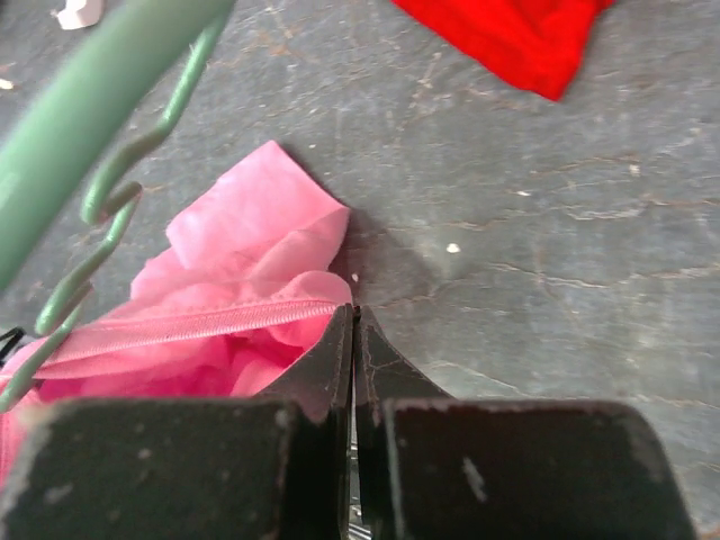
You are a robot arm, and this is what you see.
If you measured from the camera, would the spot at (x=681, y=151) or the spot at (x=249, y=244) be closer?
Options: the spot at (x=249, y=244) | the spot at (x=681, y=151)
the spot at (x=681, y=151)
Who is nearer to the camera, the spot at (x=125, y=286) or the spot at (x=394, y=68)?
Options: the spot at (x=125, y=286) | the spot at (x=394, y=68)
the spot at (x=394, y=68)
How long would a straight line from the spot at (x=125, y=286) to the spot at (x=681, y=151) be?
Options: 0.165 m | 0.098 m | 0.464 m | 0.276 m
0.464 m
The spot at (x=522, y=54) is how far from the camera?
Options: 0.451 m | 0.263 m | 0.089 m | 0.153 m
0.263 m
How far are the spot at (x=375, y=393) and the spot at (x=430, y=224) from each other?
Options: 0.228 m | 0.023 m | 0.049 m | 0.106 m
0.228 m
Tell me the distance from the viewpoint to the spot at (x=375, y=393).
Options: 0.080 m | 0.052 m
0.080 m
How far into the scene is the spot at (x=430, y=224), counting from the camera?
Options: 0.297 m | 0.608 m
0.297 m
